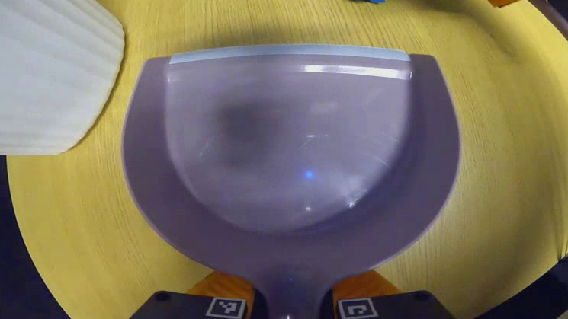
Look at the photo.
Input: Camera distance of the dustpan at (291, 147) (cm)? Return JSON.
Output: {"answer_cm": 14.3}
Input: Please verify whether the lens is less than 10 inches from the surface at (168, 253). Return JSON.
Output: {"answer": true}
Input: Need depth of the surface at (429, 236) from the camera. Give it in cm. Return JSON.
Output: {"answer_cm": 16.5}
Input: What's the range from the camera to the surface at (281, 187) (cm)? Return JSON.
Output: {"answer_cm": 14.1}
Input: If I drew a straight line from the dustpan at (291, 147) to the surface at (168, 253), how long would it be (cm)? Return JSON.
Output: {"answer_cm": 14.5}
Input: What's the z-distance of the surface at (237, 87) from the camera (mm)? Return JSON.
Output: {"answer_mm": 141}
